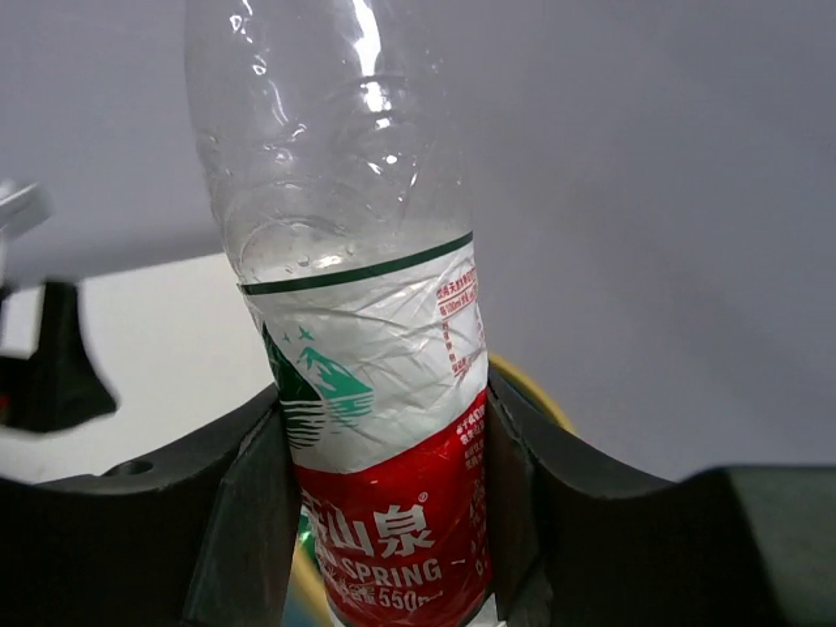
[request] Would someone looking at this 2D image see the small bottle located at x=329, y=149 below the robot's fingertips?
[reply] no
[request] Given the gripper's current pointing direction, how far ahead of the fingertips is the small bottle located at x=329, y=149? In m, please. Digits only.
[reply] 0.006
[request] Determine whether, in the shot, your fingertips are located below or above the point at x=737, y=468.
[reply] above
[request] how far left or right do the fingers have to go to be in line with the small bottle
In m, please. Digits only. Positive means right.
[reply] -0.011
